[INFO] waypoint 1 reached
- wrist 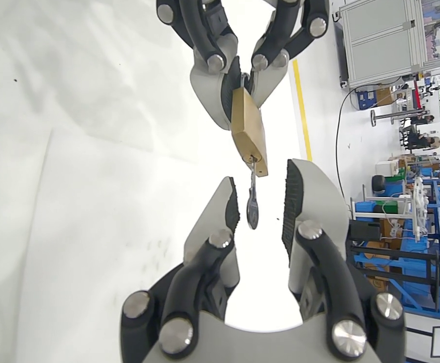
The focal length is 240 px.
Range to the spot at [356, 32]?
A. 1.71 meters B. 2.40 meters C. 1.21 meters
B. 2.40 meters
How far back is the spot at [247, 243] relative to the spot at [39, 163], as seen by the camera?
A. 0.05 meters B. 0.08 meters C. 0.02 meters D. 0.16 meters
D. 0.16 meters
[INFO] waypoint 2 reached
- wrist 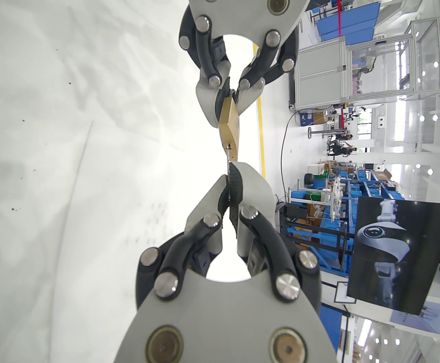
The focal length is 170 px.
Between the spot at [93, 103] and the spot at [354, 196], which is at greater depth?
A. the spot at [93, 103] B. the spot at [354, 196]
B. the spot at [354, 196]
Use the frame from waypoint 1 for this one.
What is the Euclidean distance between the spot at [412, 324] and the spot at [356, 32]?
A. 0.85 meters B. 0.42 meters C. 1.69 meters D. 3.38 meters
D. 3.38 meters
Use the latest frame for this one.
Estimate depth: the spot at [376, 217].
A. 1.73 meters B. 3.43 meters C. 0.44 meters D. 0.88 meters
A. 1.73 meters
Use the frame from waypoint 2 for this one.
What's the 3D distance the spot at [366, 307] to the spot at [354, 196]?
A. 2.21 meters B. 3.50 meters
A. 2.21 meters
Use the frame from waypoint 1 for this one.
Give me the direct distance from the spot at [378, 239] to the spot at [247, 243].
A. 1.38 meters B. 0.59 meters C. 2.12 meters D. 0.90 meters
C. 2.12 meters
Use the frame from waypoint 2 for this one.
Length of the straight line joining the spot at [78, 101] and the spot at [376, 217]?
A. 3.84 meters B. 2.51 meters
B. 2.51 meters
